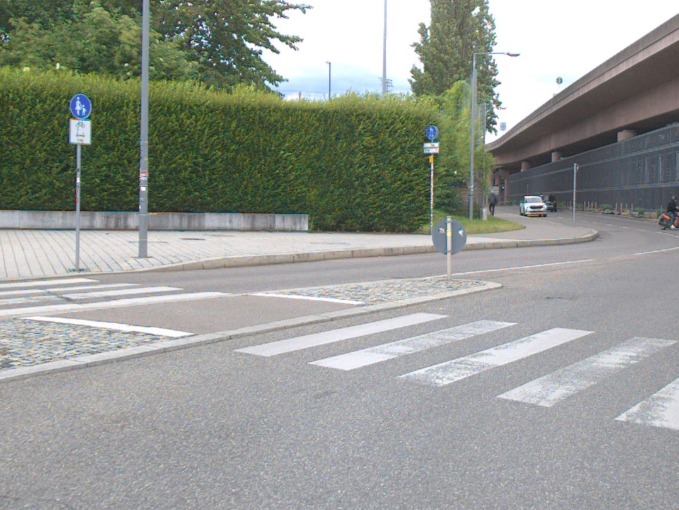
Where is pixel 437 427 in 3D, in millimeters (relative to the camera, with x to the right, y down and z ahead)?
(654, 1099, 6869)

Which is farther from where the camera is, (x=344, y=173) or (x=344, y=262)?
(x=344, y=173)

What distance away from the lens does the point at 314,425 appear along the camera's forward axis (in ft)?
22.7

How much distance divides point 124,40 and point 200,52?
7.08 m

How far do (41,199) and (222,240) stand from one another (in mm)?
5714

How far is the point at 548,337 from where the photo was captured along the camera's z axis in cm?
1096

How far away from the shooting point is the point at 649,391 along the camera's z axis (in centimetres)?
810

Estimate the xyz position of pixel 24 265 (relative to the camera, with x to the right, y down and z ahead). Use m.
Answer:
(-5.71, 0.17, 18.63)

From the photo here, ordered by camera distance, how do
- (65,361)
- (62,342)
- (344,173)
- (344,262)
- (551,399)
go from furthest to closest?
(344,173) → (344,262) → (62,342) → (65,361) → (551,399)

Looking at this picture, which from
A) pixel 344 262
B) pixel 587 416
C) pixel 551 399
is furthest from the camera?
pixel 344 262

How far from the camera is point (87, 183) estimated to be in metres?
28.1

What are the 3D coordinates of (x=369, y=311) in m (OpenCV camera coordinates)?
(0.38, 0.69, 13.02)

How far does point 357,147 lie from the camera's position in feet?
101

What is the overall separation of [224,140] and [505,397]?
73.5 feet

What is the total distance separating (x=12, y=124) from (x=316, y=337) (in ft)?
62.6

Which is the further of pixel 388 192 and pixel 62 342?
pixel 388 192

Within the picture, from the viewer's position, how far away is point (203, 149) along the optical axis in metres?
29.1

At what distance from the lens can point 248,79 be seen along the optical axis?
33.3 meters

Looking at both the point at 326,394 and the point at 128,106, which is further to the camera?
the point at 128,106

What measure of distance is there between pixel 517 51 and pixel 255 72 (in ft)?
67.3

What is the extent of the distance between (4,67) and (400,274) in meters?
16.7

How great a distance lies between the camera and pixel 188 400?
7.51 m

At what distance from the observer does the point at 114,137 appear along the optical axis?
28265 millimetres
